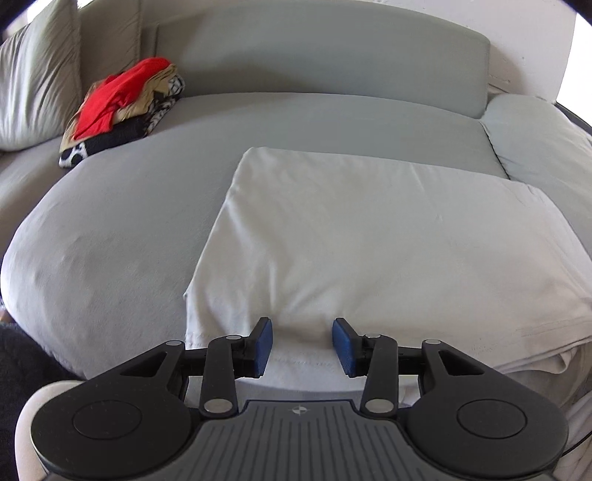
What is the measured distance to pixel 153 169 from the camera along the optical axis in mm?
316

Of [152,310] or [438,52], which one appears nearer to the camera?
[152,310]

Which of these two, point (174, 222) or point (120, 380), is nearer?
point (120, 380)

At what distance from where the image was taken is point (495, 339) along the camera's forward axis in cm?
15.5

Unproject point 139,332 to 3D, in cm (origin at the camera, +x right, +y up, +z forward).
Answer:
(-11.9, -5.3, 17.2)

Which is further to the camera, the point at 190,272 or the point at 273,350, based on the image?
the point at 190,272

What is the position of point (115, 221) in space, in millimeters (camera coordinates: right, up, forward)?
(-196, 40, 241)

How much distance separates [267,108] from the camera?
1.457 ft

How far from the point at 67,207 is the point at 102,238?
0.439 feet

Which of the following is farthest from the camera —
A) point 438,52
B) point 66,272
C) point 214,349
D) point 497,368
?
point 438,52

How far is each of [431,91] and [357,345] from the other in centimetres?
62.5

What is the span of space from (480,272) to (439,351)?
149mm

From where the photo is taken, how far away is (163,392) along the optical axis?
0.061m

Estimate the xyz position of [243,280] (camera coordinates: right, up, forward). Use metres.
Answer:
(-0.039, -0.014, 0.184)

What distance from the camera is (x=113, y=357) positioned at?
16.8 cm

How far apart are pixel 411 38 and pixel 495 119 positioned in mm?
263

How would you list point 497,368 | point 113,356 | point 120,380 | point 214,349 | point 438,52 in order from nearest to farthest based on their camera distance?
point 120,380, point 214,349, point 497,368, point 113,356, point 438,52

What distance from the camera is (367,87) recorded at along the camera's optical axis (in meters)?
0.513

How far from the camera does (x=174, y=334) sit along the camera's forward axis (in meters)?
0.170

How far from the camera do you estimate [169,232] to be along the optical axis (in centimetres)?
23.0

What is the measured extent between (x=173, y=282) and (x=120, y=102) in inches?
16.20

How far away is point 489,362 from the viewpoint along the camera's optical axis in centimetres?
14.7

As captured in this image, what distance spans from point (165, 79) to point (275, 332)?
592 mm
